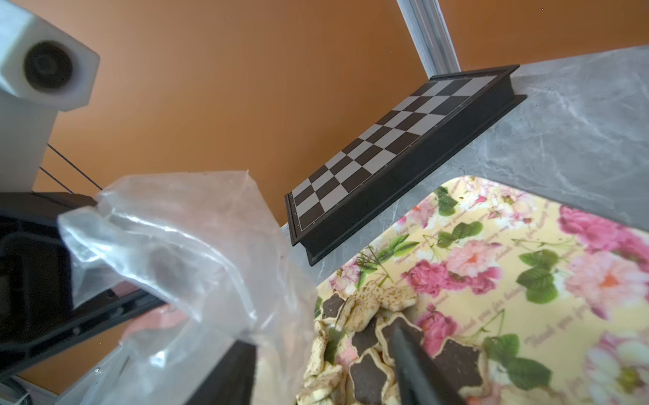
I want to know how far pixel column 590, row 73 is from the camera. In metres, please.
0.251 metres
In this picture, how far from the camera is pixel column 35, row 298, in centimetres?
9.8 centimetres
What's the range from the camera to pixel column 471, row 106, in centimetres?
27.4 centimetres
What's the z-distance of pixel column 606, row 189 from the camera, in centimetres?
16.3 centimetres
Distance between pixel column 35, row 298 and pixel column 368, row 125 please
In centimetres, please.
48.9 centimetres
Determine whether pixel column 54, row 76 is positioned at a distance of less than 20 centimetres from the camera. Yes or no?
yes
